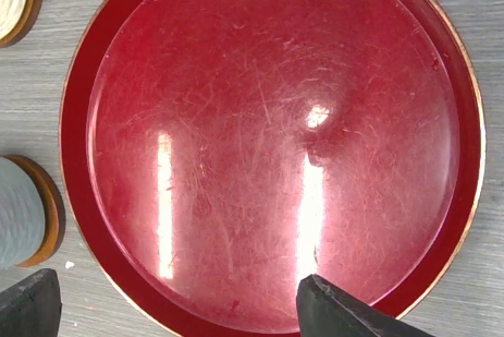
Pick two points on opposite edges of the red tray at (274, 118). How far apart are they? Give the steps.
Physical size: about 30.2 cm
Edge pixels: (62, 157), (483, 157)
Apparent size = 483 - 62 = 421 px
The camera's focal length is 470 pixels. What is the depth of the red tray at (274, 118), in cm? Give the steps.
Distance from the camera = focal length * physical size / apparent size = 470 * 30.2 / 421 = 33.7 cm
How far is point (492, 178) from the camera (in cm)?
29.3
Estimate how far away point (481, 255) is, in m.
0.307
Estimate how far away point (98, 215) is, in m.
0.413
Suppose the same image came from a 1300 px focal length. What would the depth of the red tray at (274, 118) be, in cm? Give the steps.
Distance from the camera = focal length * physical size / apparent size = 1300 * 30.2 / 421 = 93.3 cm
